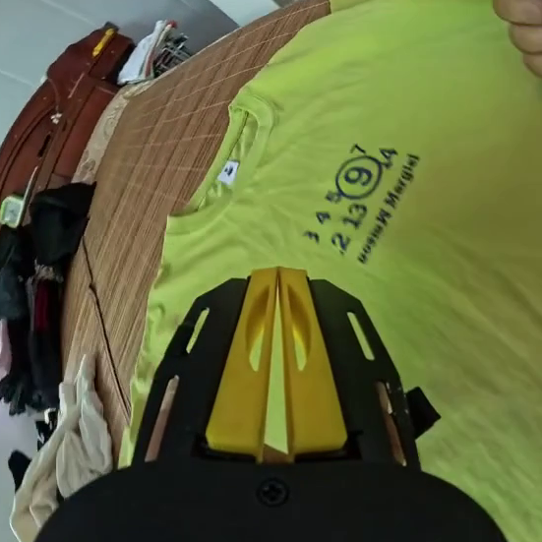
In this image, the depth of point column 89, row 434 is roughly 0.406 m.
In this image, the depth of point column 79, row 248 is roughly 1.038 m.
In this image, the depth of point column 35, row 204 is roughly 1.095 m.
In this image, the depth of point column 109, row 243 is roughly 0.684 m.
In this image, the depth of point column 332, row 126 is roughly 0.254 m.
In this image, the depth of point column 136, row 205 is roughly 0.606 m.
